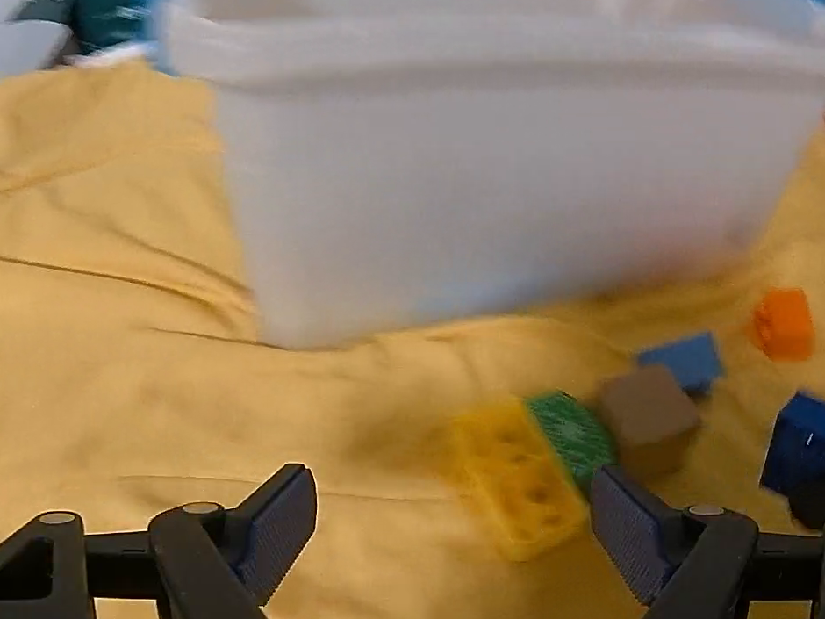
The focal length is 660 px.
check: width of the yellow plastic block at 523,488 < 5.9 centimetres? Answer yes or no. yes
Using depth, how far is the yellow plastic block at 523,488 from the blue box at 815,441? 9.6 centimetres
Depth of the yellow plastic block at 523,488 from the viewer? 20.3 centimetres
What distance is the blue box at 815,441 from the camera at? 18.1 centimetres
